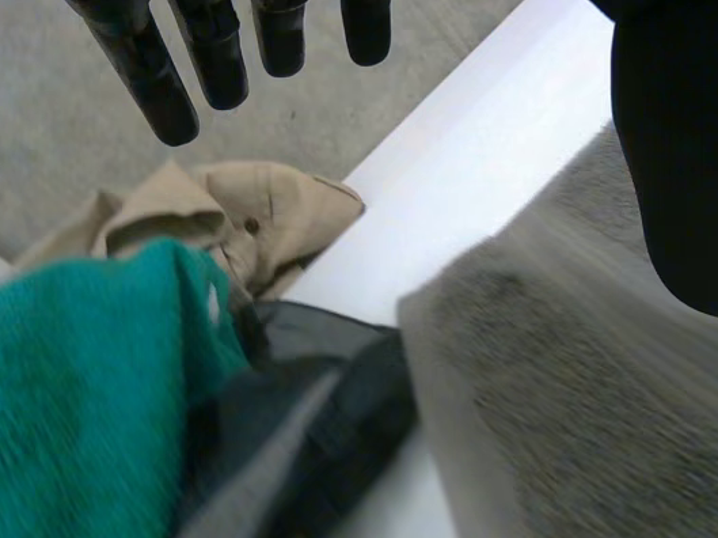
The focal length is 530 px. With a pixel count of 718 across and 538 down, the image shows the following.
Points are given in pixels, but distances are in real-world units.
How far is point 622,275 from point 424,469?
4.64 inches

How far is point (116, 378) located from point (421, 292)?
174 mm

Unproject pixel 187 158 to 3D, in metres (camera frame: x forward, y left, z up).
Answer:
(0.643, 0.203, 0.132)

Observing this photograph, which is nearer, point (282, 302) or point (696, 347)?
point (696, 347)

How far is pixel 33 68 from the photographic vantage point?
22.97 inches

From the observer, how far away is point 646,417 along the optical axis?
17.1 centimetres

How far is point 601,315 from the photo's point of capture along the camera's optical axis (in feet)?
0.693

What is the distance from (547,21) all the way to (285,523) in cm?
50.6

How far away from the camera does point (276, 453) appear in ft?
0.622

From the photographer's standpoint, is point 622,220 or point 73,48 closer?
point 622,220

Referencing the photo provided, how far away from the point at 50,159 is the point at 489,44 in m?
0.521

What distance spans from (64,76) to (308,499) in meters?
0.572

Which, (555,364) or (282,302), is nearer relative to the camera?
(555,364)

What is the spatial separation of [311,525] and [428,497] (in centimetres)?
4.8

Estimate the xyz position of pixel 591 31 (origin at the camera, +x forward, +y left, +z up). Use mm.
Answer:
(411, -185, 189)

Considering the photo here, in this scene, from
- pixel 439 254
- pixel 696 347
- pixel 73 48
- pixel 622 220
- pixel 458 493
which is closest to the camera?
pixel 696 347

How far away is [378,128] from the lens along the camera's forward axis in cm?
66.8

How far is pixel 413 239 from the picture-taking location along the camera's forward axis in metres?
0.392

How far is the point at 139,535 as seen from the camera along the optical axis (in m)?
0.193

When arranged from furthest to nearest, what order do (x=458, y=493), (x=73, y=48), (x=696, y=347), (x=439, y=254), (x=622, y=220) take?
1. (x=73, y=48)
2. (x=439, y=254)
3. (x=622, y=220)
4. (x=458, y=493)
5. (x=696, y=347)

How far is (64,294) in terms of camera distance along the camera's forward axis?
254 millimetres

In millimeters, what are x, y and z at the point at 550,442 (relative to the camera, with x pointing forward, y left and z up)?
(190, -70, -63)

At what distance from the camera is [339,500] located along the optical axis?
219 mm
